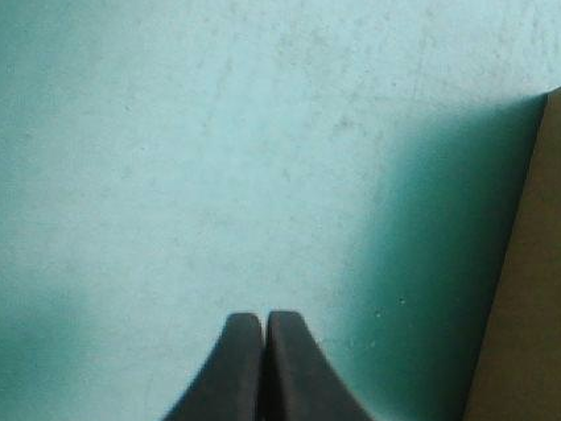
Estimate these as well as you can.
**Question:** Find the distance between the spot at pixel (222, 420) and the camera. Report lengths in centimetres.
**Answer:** 8.1

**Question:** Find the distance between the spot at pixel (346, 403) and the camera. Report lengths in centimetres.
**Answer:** 8.7

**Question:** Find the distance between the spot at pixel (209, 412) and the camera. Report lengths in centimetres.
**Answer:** 8.3

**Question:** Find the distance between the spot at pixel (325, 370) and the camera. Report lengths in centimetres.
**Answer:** 9.6

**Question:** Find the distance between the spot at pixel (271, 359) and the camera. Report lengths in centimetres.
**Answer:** 10.0

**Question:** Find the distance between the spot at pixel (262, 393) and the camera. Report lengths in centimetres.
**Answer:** 9.8

